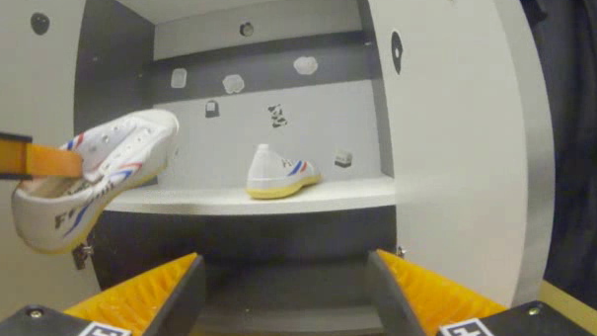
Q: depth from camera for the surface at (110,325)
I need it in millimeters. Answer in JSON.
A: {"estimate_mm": 81}
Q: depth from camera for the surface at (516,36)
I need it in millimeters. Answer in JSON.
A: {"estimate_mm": 92}
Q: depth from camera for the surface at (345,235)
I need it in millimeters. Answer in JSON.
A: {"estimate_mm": 654}
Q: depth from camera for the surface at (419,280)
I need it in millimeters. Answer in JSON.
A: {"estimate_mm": 122}
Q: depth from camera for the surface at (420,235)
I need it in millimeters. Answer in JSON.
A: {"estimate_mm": 270}
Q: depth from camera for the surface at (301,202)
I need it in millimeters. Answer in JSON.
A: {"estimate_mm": 382}
